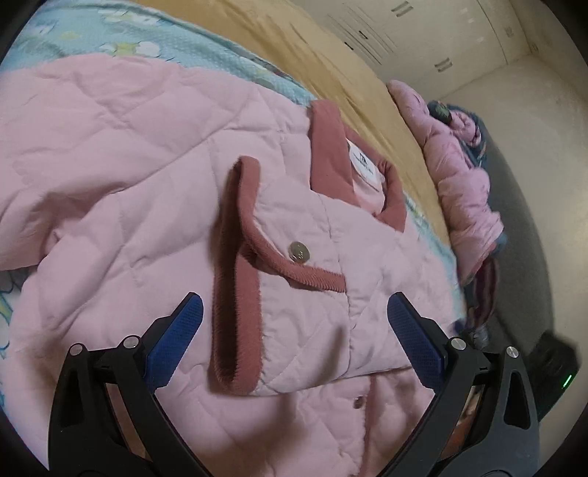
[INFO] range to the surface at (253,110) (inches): 7.3
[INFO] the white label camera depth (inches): 12.3
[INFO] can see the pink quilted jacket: YES.
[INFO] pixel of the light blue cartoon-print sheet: (206,55)
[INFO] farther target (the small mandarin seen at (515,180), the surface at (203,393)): No small mandarin in this image.
